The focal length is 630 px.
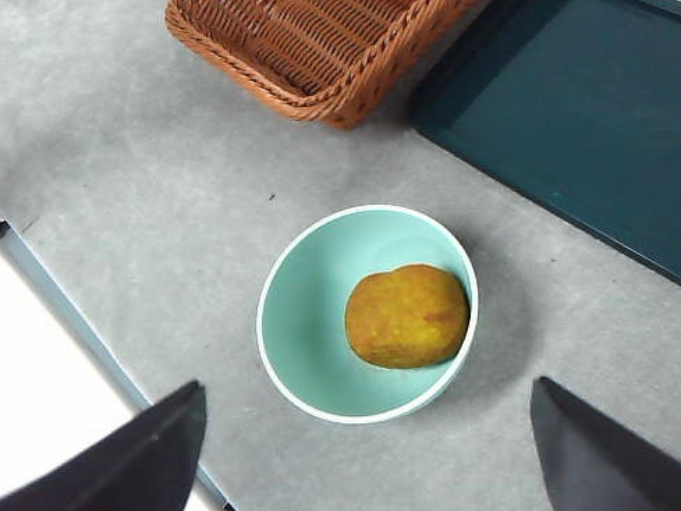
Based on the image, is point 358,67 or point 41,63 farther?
point 41,63

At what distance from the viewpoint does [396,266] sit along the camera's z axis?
37.6cm

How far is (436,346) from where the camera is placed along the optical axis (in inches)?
12.49

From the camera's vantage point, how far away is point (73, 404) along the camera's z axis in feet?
1.403

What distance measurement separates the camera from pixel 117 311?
0.447m

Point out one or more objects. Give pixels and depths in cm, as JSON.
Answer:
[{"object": "golden fruit", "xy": [408, 315], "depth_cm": 31.9}, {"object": "bowl", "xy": [294, 320], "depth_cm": 35.9}]

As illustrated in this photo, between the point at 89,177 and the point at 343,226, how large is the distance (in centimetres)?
25.7

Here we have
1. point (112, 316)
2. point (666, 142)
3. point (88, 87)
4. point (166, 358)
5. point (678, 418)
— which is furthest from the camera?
point (88, 87)

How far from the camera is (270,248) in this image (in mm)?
427

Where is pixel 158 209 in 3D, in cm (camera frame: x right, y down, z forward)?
(-13.5, -3.4, 47.4)

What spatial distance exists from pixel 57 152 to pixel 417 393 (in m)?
0.374

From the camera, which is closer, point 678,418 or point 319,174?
point 678,418

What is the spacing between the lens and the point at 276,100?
1.289 feet

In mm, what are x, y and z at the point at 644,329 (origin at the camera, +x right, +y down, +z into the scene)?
(159, 39, 325)

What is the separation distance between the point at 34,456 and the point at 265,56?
1.070 feet

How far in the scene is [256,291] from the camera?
41.7 cm

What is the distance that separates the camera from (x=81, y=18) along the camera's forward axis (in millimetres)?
607

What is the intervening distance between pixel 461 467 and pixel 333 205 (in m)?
0.187
